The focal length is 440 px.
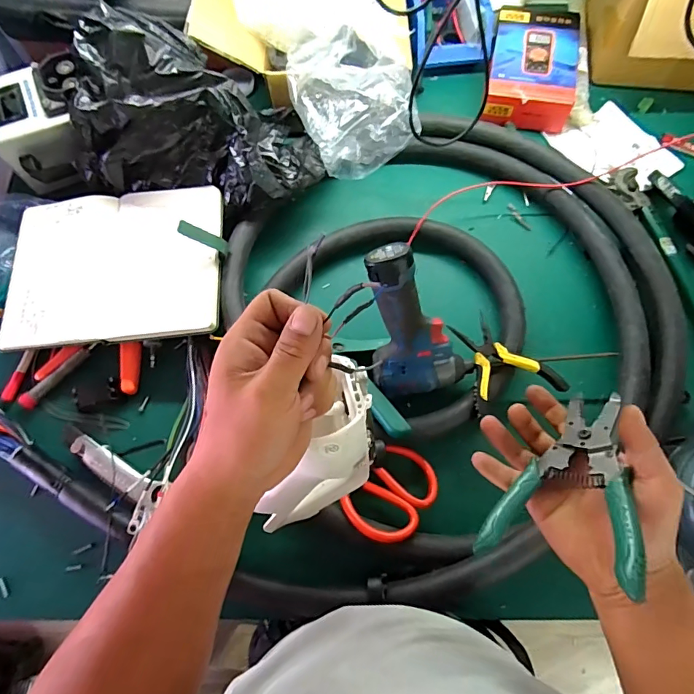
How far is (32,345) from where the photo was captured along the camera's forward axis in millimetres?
567

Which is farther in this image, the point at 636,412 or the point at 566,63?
the point at 566,63

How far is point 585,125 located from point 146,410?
77.7cm

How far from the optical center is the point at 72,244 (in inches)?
23.90

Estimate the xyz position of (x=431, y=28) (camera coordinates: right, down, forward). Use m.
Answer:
(0.136, -0.514, 0.718)

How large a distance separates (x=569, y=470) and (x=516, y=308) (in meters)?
0.289

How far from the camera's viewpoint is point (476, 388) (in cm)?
54.2

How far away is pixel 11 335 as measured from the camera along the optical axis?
56.4 centimetres

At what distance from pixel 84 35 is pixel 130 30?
0.053 meters

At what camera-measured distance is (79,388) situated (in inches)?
22.08

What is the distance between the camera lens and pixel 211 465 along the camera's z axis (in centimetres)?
24.7

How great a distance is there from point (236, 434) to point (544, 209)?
61.1 cm

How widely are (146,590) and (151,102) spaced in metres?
0.526

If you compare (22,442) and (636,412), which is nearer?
(636,412)

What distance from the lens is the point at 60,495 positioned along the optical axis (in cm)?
50.5

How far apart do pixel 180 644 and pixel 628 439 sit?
31.8 centimetres

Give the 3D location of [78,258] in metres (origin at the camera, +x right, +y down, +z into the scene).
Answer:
(-0.365, -0.120, 0.603)

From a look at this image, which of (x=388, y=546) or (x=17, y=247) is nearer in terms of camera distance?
(x=388, y=546)

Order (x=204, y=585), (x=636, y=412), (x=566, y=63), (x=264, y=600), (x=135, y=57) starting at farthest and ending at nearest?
(x=566, y=63), (x=135, y=57), (x=264, y=600), (x=636, y=412), (x=204, y=585)

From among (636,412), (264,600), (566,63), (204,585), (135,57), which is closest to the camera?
(204,585)

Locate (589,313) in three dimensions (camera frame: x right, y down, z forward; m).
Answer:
(0.336, -0.046, 0.616)

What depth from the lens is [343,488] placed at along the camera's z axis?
459 millimetres

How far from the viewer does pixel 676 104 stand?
0.740 metres
